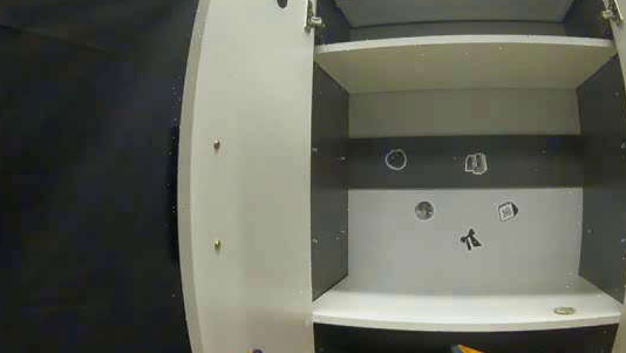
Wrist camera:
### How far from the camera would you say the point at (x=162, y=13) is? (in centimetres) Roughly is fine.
That's 97 cm.

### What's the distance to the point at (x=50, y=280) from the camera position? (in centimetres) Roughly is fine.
73 cm, roughly.

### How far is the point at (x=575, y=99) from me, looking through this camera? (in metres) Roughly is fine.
I'd estimate 0.61 m.

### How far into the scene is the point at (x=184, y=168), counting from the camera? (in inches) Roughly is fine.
I'd say 11 in.

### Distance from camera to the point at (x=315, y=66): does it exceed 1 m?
No

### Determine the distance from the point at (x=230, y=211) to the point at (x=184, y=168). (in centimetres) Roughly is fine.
That's roughly 7 cm.

